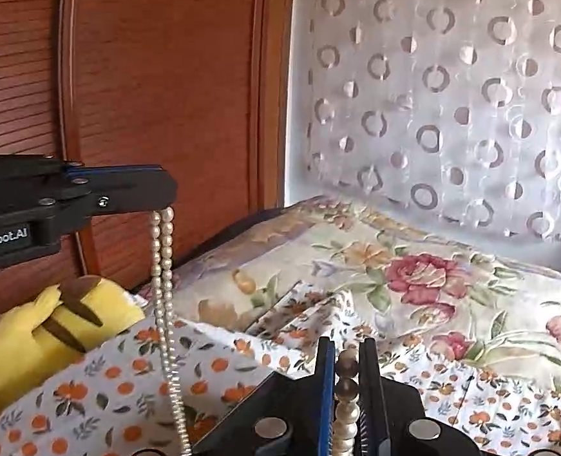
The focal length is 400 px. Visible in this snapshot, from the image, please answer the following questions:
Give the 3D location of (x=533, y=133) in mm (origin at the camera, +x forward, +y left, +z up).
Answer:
(1600, -1199, 483)

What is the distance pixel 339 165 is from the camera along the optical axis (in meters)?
2.304

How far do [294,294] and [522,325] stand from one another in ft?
2.041

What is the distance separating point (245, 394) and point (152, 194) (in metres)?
0.302

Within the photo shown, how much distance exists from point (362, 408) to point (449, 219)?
212.1cm

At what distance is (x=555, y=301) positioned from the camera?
95.2 cm

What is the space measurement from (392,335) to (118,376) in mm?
663

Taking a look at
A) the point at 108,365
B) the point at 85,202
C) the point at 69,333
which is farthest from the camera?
the point at 69,333

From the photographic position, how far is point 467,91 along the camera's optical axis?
1.738 m

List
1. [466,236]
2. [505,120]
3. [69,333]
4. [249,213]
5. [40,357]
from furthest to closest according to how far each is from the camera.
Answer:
1. [466,236]
2. [505,120]
3. [249,213]
4. [69,333]
5. [40,357]

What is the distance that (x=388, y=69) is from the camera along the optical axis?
194.8 centimetres

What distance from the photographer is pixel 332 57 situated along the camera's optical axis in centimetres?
211.4

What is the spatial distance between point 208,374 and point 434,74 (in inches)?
74.05

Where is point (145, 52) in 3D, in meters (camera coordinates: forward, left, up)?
(0.948, 0.373, 0.465)

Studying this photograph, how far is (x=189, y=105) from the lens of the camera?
1.132 meters

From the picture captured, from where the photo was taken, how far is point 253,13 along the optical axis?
1211 mm

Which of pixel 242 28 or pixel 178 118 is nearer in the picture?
pixel 178 118

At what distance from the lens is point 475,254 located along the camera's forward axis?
1.219 metres

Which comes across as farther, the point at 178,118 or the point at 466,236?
the point at 466,236

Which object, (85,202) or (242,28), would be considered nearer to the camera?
(85,202)

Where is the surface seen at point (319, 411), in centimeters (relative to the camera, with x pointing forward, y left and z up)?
(8.2, -0.8, -4.1)

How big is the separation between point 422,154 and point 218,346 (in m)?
1.805

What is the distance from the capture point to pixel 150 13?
3.003 feet
